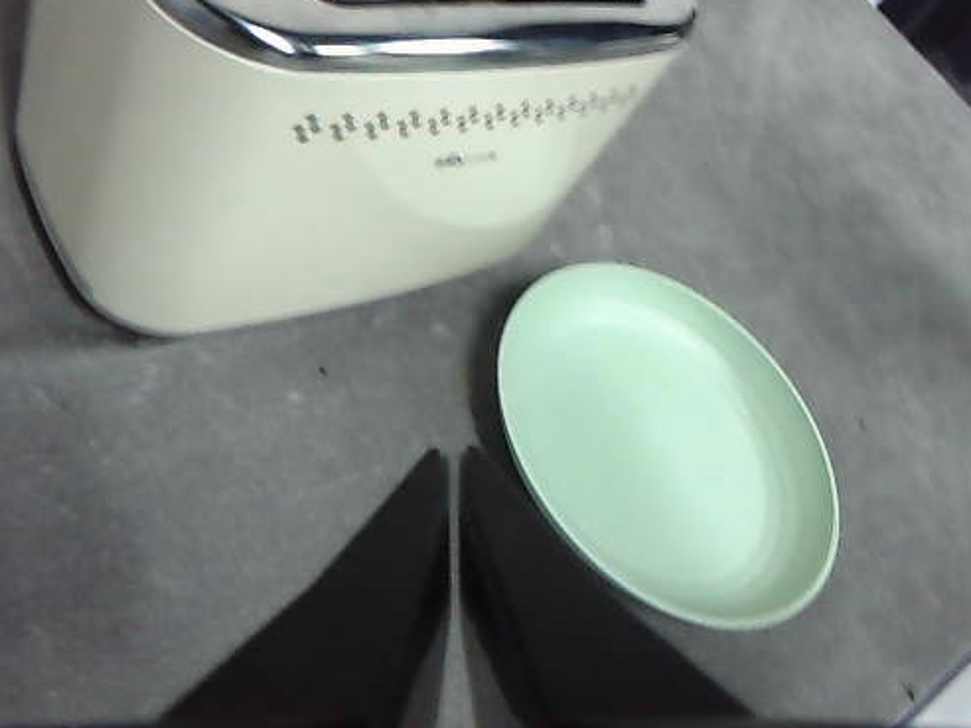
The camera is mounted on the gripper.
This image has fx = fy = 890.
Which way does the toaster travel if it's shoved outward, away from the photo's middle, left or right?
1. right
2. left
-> 2.
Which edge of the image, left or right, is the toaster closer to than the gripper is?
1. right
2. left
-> 2.
